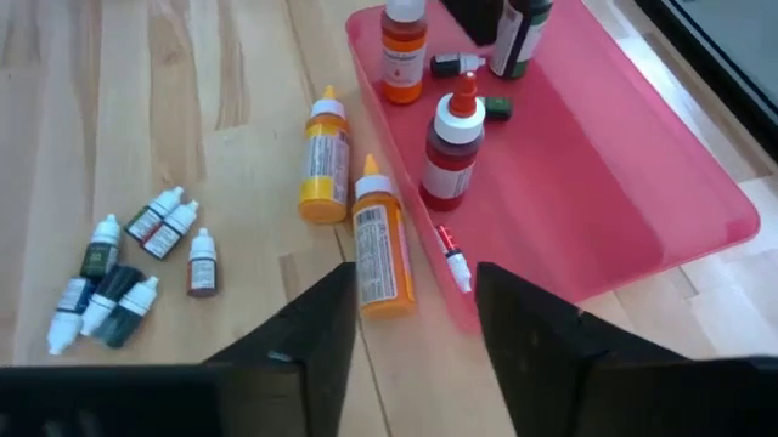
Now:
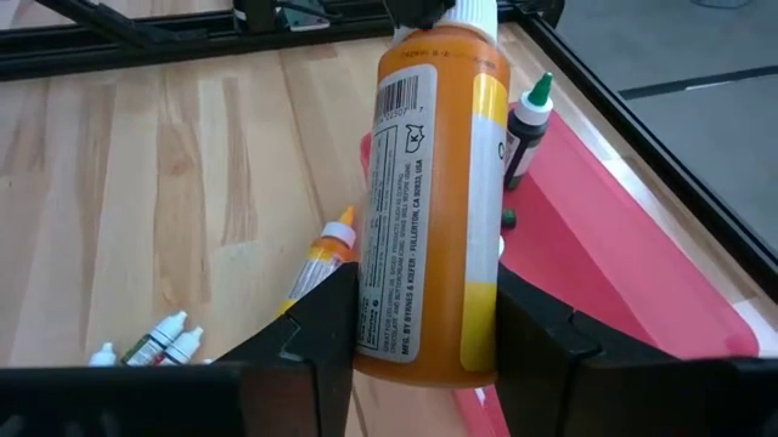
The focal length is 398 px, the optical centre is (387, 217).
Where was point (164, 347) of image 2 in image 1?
[162, 217]
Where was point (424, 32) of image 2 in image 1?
out of view
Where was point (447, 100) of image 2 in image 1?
out of view
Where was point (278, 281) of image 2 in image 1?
[271, 161]
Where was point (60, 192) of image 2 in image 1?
[57, 83]
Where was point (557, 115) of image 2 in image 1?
out of view
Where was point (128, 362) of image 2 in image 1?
[130, 229]
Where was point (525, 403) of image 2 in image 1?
on the gripper
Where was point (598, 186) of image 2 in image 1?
[610, 66]
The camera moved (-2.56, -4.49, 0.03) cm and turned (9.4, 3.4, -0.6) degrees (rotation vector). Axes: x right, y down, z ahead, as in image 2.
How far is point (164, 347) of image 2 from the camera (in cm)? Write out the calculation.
Same point in image 1: (162, 217)
Lens distortion: small
Corrected for the turn = (162, 217) rotated by (-9.4, -3.4, 0.6) degrees = (126, 282)
Disparity in y = 282 - 347 = -65 px
Pixels from centre = 282 - 217 = 65 px
Depth = (focal length * move down - pixels from centre * move ahead) / disparity = (398 * (-4.49) - 65 * 0.03) / (-65) = (-1787.02 - 1.95) / (-65) = -1788.97 / (-65) = 27.5 cm
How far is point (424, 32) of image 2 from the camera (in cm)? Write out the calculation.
Same point in image 1: out of view, so can't triangulate
Estimated depth ≈ 9.3 cm
